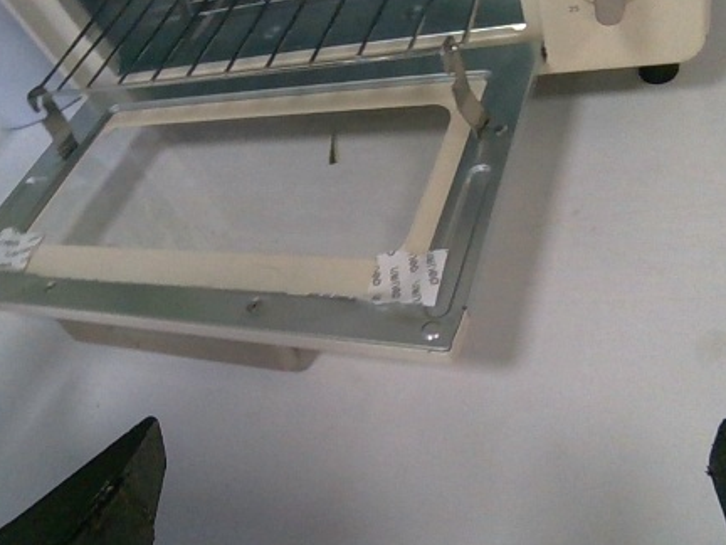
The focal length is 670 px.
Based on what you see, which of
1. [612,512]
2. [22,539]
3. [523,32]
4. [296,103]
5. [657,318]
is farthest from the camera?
[296,103]

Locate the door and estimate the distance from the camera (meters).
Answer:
(219, 286), 0.280 meters

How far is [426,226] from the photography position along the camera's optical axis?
0.260m

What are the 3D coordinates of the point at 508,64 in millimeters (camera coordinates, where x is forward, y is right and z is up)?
(299, 65, 93)

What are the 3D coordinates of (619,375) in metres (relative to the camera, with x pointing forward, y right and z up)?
(0.238, 0.092, -0.037)

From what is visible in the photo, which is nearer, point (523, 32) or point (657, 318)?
point (657, 318)

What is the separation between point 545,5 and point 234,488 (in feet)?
0.773

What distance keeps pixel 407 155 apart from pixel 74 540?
29.7cm

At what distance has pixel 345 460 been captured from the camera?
0.255 m

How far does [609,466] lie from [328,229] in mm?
177

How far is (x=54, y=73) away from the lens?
39.3 centimetres

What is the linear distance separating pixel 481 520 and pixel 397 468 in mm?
37

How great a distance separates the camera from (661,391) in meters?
0.229

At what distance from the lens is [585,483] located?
0.716ft

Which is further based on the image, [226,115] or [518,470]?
[226,115]

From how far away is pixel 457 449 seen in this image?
0.242 meters

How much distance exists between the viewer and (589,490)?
216mm

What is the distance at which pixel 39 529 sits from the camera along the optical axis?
73mm
